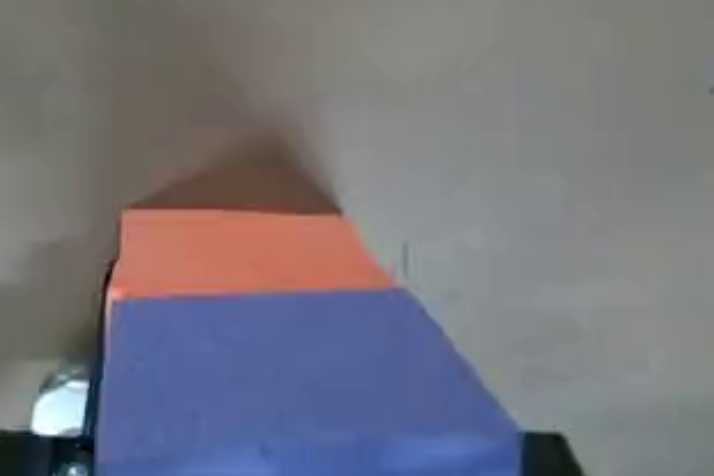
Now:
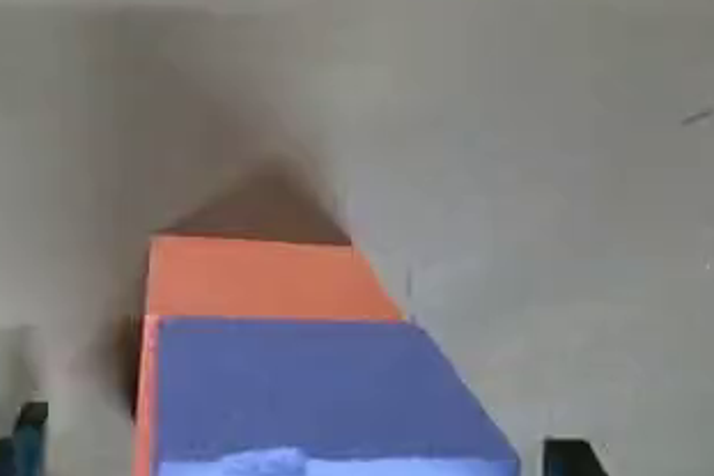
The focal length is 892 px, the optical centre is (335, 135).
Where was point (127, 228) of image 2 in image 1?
[104, 196]
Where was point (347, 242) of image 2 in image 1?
[337, 211]
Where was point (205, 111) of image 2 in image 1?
[188, 76]
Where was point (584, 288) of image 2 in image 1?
[591, 272]
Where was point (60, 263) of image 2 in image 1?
[35, 234]
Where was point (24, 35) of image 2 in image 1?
out of view
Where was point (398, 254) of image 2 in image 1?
[393, 232]
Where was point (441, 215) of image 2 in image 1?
[440, 191]
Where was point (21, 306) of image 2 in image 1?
out of view
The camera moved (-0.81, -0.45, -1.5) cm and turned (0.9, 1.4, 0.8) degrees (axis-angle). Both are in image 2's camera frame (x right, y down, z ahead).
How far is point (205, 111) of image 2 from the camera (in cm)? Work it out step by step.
Same point in image 1: (188, 76)
Lens distortion: small
Without the rotation = (188, 76) rotated by (-0.9, -1.4, -0.8) degrees = (165, 92)
Shift in x = 165 - 205 = -40 px
Pixels from centre = 165 - 335 = -170 px
Depth = (focal length × move right - pixels from centre × move ahead) / shift = (892 × (-0.81) - (-170) × (-1.5)) / (-40) = (-722.52 - 255) / (-40) = -977.52 / (-40) = 24.4 cm
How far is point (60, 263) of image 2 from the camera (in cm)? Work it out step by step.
Same point in image 1: (35, 234)
Lens distortion: small
Without the rotation = (35, 234) rotated by (-0.9, -1.4, -0.8) degrees = (11, 254)
Shift in x = 11 - 60 = -49 px
Pixels from centre = 11 - 335 = -324 px
Depth = (focal length × move right - pixels from centre × move ahead) / shift = (892 × (-0.81) - (-324) × (-1.5)) / (-49) = (-722.52 - 486) / (-49) = -1208.52 / (-49) = 24.7 cm
